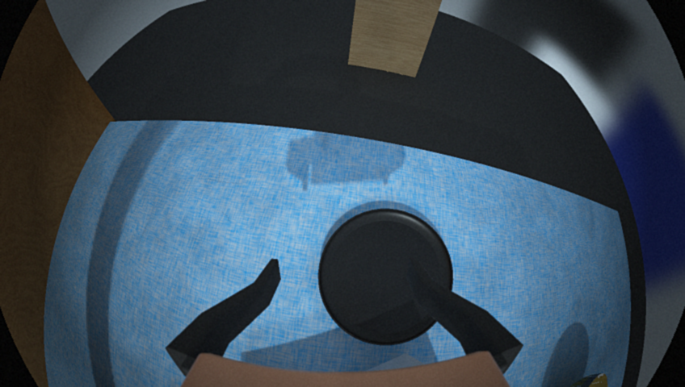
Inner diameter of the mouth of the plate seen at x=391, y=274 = 5.4 in
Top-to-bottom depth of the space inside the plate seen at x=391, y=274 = 0.3 in
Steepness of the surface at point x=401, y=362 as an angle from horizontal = 90 deg
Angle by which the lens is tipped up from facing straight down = 27 deg
